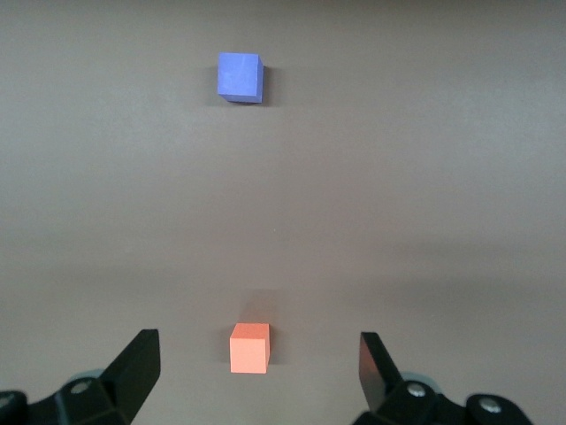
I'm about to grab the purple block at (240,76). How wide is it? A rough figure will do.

about 0.07 metres

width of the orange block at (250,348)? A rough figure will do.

about 0.07 metres

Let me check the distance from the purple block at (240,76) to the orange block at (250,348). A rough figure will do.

about 0.44 metres

